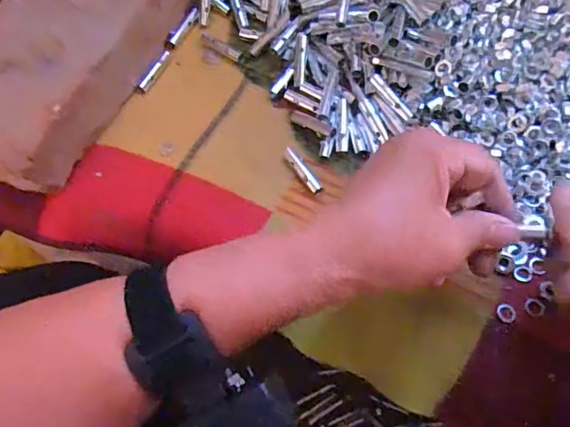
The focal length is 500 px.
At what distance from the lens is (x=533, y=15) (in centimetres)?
37.0

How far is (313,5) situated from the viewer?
1.402ft

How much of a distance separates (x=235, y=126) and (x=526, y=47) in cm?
23.4

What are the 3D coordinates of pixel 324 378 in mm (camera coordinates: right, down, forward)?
(45, 187, 564)

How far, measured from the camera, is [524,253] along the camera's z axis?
32.7 centimetres

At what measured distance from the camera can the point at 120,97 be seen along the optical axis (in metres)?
0.419

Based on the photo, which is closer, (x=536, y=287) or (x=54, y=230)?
(x=536, y=287)

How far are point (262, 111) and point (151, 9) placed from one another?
128 millimetres

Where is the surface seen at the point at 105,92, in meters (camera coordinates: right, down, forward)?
(-0.142, -0.097, 0.405)

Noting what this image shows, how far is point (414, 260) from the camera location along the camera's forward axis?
9.11 inches

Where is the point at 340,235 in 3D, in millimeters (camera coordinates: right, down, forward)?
(26, 10, 234)

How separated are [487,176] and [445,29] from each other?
18.1 centimetres

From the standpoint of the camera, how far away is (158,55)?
446 millimetres

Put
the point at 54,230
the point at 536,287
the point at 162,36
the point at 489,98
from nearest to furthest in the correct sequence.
the point at 536,287 → the point at 489,98 → the point at 54,230 → the point at 162,36

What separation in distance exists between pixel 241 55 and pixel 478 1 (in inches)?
8.00

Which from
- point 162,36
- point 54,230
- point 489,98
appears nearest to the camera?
point 489,98

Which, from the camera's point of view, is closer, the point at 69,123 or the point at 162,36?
the point at 69,123

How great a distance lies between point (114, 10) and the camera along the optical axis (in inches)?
16.26

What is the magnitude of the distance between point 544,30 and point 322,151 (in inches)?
7.44

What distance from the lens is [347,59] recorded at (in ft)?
1.384

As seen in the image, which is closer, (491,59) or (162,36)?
(491,59)

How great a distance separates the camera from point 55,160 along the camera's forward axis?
38.7 centimetres

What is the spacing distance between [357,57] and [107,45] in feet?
0.659
